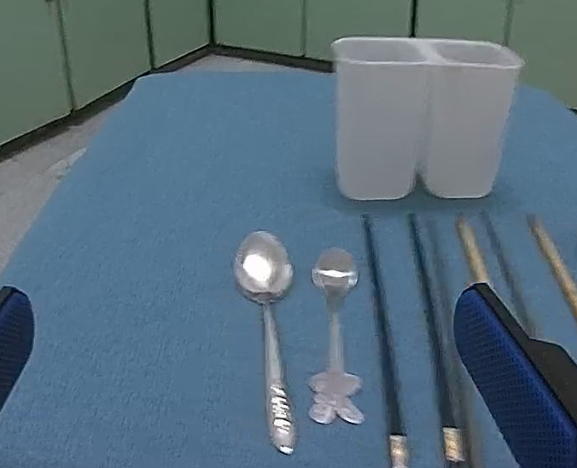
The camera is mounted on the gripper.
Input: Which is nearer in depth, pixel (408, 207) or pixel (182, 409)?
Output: pixel (182, 409)
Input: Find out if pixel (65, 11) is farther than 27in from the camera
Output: yes
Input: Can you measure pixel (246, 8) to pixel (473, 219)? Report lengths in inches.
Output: ~77.7in
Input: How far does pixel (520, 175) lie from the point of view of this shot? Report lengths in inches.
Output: ~18.5in
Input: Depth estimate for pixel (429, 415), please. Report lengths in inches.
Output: ~10.6in
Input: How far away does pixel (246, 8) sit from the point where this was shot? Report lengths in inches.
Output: ~82.9in
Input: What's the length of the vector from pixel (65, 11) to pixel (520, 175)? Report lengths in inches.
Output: ~59.6in
